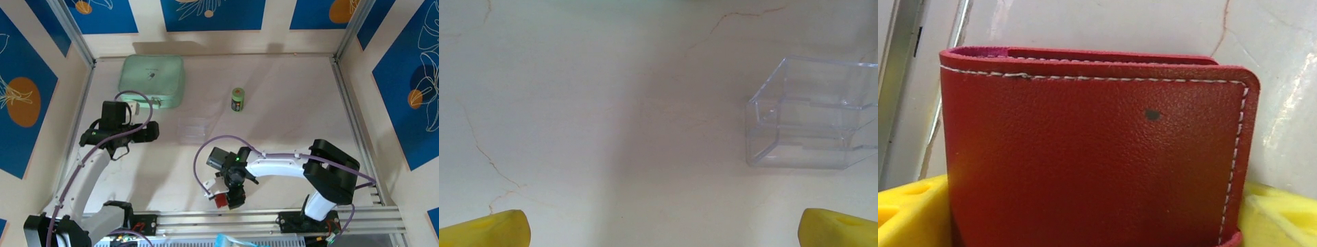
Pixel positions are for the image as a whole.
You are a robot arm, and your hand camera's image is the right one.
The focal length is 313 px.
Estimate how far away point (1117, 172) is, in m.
0.07
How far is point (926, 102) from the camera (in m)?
0.09
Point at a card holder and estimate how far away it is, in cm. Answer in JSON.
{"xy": [1094, 160], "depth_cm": 6.4}
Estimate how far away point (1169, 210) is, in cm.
6.8
